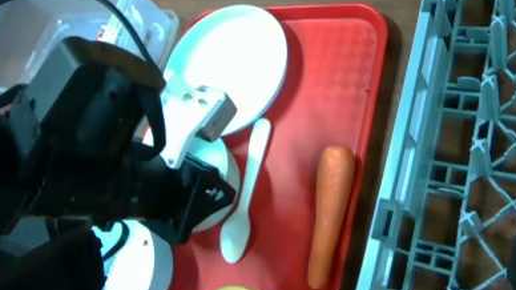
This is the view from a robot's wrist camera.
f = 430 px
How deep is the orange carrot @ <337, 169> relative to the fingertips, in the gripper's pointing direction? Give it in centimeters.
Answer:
26.8 centimeters.
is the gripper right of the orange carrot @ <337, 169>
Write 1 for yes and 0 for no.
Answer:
0
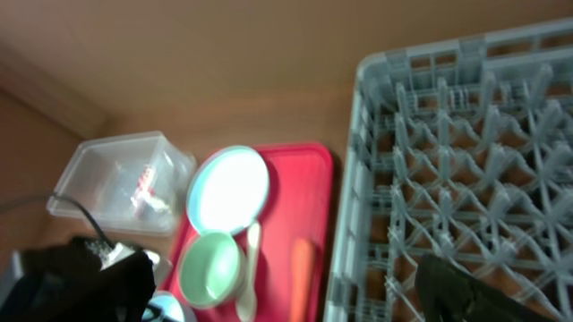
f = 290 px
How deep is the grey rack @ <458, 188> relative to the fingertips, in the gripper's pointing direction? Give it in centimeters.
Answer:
26.0 centimeters.
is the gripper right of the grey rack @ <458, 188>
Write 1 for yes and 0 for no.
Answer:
0
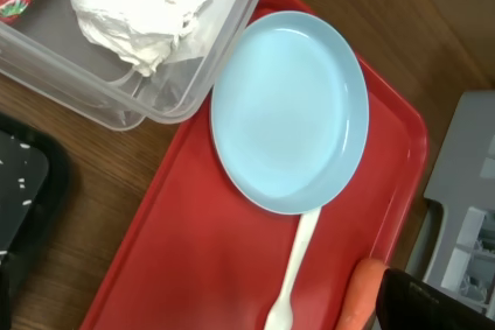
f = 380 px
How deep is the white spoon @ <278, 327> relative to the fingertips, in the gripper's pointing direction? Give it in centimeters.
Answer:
18.4 centimeters.
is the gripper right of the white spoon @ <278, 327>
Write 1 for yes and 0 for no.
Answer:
0
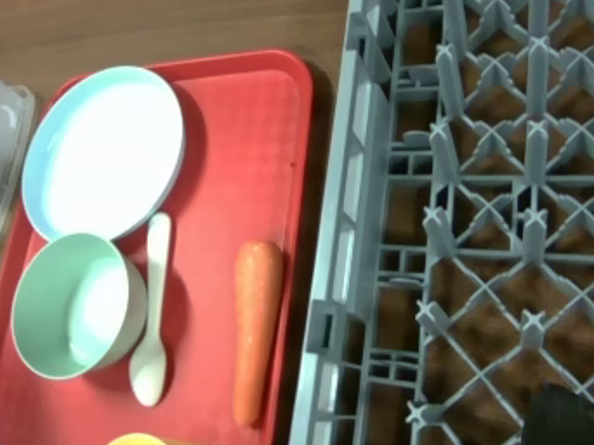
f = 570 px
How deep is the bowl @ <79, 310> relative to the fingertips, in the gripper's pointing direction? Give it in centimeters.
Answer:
34.2 centimeters.
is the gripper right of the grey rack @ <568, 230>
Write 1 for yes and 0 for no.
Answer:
0
